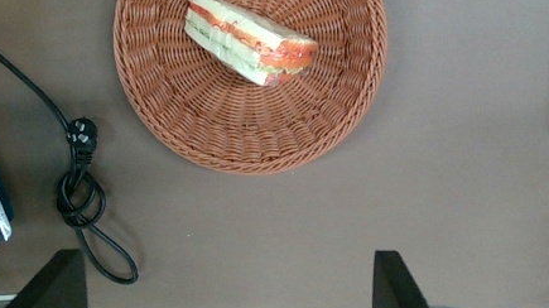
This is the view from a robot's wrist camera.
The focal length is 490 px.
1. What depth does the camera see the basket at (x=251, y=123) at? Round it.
0.59 meters
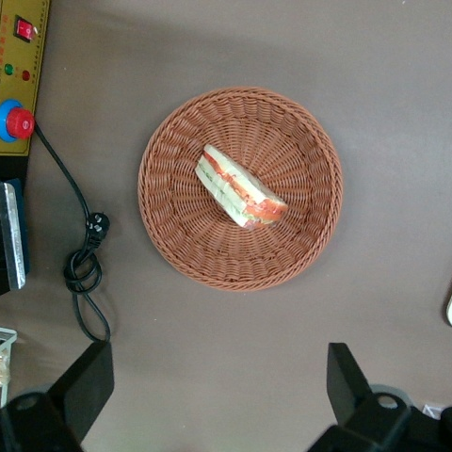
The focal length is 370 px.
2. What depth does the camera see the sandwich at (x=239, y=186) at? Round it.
0.47 meters
